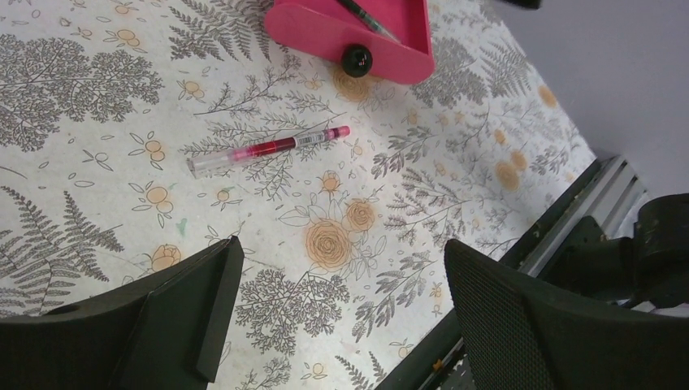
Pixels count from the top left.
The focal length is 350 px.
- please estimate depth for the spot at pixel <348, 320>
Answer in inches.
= 10.4
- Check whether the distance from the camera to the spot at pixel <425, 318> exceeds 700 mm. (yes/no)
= no
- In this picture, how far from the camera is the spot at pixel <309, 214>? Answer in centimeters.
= 28.2
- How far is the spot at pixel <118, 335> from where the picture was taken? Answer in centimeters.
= 6.9
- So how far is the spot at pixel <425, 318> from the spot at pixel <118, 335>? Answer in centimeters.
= 26.5
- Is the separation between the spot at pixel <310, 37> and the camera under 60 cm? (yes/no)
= yes
